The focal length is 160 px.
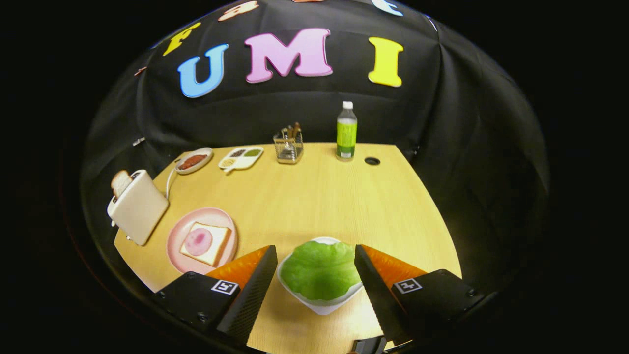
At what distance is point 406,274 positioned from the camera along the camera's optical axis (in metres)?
0.081

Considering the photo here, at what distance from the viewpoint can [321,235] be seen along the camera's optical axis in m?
0.302

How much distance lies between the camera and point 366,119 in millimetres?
665

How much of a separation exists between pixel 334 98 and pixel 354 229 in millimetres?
589

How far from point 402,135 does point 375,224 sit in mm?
641

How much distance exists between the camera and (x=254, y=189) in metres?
0.432

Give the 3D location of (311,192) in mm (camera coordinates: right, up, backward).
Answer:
(-20, -28, -416)

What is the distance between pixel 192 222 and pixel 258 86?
630mm

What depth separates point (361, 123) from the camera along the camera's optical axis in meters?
0.679

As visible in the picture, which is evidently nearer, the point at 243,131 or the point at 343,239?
the point at 343,239

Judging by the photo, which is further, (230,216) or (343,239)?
(230,216)

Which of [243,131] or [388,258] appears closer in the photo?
[388,258]

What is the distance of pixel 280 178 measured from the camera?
473mm

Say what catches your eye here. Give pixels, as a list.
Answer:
- ruffled bright-green leafy greens [319, 269]
- shallow white tray [322, 307]

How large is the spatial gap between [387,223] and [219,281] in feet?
1.080

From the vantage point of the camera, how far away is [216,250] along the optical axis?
0.225m

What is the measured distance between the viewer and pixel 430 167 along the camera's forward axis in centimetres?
75.9

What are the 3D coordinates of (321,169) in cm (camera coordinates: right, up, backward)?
(0.6, 4.9, -50.1)
